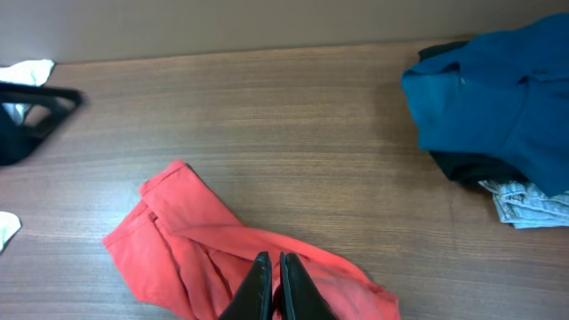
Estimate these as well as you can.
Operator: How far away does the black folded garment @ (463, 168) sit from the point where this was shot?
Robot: roughly 0.344m
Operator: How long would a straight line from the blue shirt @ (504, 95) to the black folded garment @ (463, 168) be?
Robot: roughly 0.101m
